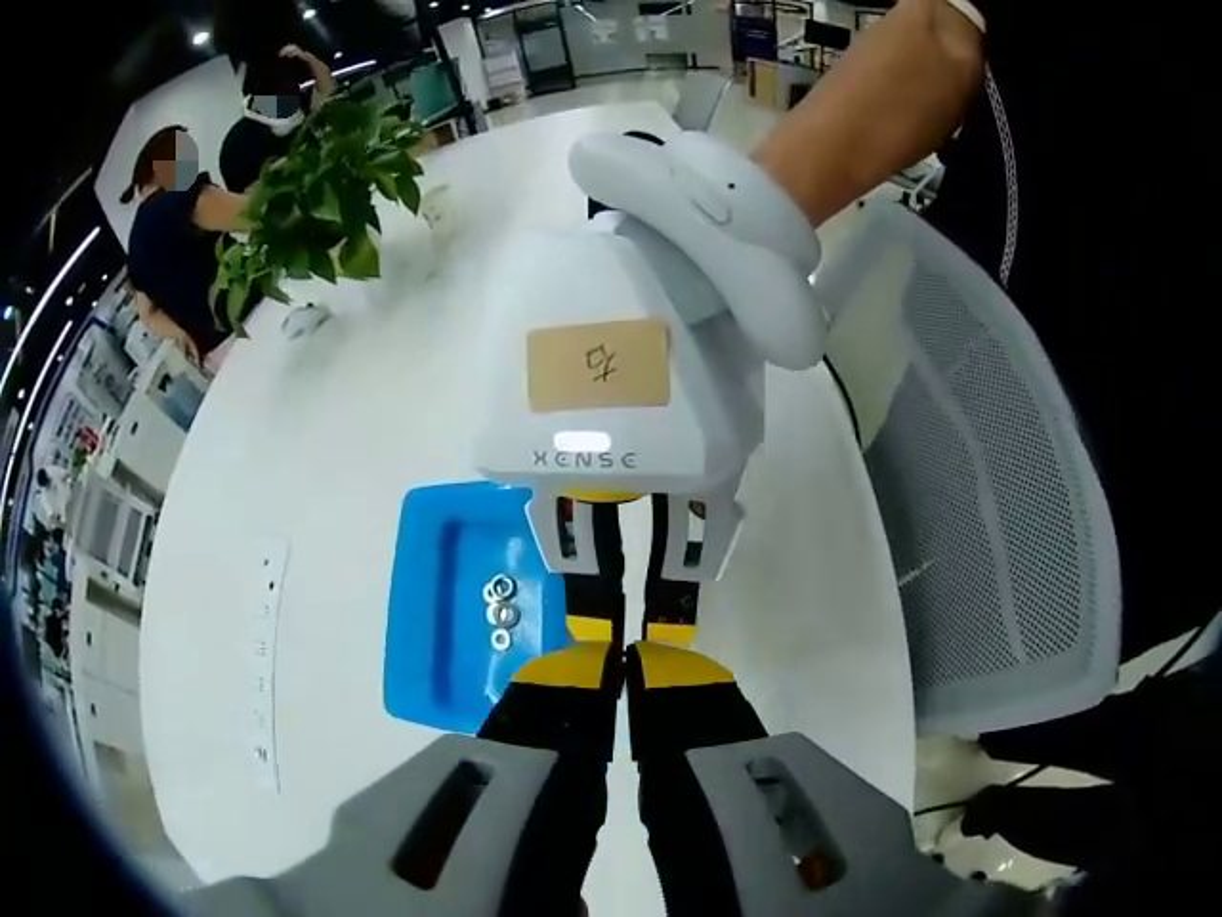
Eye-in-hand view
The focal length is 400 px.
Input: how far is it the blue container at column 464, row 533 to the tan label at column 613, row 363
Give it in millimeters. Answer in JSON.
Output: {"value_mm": 278}
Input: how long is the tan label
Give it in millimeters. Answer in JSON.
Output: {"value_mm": 25}
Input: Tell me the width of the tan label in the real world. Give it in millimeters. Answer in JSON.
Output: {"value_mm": 15}
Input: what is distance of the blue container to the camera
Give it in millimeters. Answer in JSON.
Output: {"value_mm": 305}
